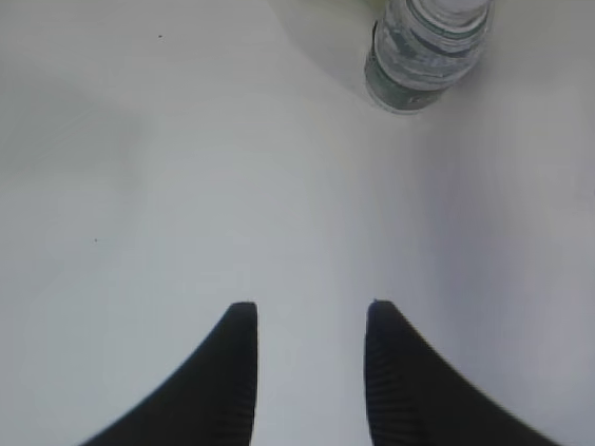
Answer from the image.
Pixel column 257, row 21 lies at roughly 15.4 inches from the camera.
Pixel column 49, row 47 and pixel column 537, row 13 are 14.5 inches apart.
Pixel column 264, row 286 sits 15.4 inches from the camera.
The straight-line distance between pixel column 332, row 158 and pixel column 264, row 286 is 4.3 inches.
